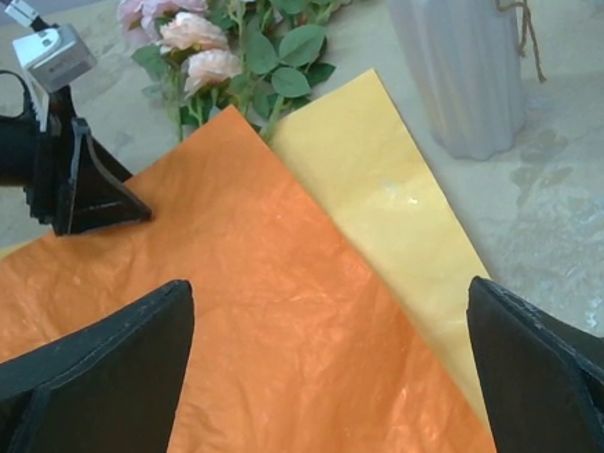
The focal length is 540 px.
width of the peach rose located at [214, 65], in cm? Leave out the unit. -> 3.5
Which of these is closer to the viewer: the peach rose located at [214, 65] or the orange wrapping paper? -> orange wrapping paper
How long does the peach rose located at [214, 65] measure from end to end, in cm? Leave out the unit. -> 5.5
